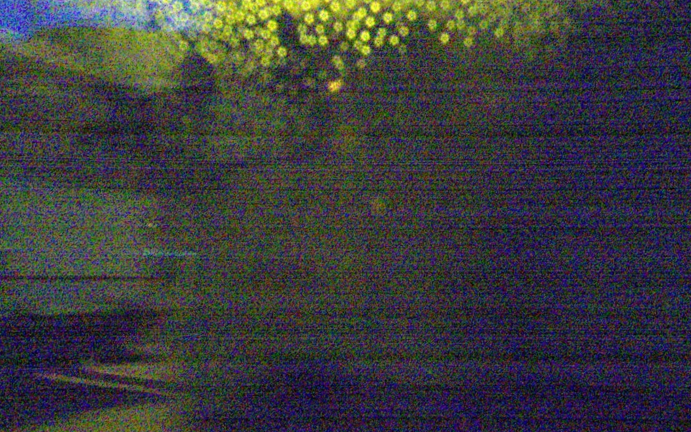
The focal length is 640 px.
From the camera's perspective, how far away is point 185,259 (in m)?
4.68

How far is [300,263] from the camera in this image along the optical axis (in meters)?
3.96

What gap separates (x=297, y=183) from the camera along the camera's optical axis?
4014 mm

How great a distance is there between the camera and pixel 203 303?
453 centimetres

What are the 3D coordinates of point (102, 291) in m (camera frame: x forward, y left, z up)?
(7.72, 2.80, -0.86)

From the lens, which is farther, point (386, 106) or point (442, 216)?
point (386, 106)

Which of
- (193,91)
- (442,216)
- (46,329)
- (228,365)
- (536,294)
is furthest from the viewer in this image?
(46,329)

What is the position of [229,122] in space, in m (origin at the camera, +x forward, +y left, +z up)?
(4.38, 0.75, 0.59)

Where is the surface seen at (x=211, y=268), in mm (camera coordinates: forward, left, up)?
(4464, 904, -347)

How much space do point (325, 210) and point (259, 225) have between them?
547mm

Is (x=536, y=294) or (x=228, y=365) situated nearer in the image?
(x=536, y=294)

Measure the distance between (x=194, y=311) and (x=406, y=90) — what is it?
2210 mm

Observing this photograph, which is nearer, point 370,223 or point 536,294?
point 536,294

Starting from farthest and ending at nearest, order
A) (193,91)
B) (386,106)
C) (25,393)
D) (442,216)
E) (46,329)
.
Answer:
(25,393) > (46,329) > (193,91) > (386,106) > (442,216)

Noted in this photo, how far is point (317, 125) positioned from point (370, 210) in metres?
0.63

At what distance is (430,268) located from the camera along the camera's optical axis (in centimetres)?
342

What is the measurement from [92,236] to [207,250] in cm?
377

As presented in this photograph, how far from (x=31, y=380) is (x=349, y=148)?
7.57 metres

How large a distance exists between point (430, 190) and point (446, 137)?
0.28 metres

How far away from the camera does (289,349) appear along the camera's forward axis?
3.96m

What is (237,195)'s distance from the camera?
434cm

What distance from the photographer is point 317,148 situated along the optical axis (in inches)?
151

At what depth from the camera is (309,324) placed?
3926mm
